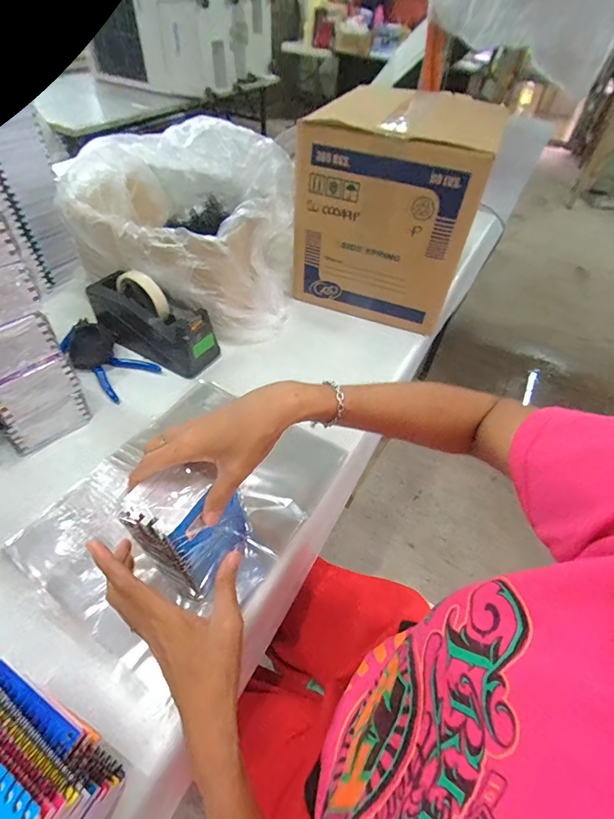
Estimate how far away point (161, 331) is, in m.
0.601
